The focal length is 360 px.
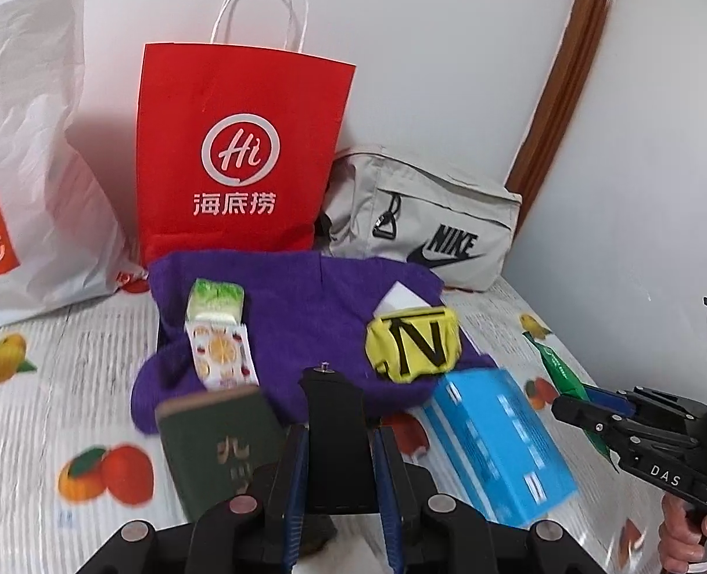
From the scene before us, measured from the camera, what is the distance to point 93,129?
0.34 meters

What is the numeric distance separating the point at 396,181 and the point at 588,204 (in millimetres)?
453

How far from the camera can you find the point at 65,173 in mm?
231

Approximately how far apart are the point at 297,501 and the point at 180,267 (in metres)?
0.35

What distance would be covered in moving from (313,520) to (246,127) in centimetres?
35.9

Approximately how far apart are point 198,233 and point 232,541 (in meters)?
0.39

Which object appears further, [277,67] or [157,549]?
[277,67]

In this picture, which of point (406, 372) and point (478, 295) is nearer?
point (406, 372)

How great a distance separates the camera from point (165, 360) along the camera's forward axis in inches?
10.03

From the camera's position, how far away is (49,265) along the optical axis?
24.5cm

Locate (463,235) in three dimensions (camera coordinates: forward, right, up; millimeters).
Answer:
(518, 164, 81)

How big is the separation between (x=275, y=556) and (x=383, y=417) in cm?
27.6

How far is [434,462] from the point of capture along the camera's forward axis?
293 millimetres

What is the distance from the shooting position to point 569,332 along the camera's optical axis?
2.200 ft

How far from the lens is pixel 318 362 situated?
34.5 cm

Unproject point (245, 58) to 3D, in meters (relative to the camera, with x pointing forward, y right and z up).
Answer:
(0.295, -0.103, 0.236)

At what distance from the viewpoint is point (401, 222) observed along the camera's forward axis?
1.576ft

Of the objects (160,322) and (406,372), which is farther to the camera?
(406,372)

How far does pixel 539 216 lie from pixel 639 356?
0.37 metres

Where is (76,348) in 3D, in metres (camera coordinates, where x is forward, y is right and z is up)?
(0.269, -0.269, -0.048)

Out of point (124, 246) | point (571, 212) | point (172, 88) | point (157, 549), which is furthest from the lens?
point (571, 212)

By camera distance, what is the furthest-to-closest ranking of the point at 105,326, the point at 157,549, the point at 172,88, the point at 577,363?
the point at 577,363 > the point at 105,326 > the point at 172,88 > the point at 157,549

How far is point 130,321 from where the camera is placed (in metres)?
0.32
